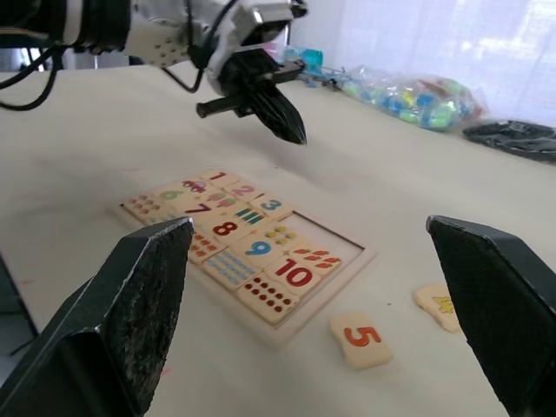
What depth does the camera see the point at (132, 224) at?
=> Depth: 27.8 cm.
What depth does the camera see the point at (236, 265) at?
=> Depth: 24.4 cm.
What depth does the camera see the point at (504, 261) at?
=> Depth: 6.9 cm.
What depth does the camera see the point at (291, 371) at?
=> Depth: 18.4 cm.
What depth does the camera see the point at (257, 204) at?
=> Depth: 31.7 cm.
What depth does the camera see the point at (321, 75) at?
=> Depth: 79.6 cm.
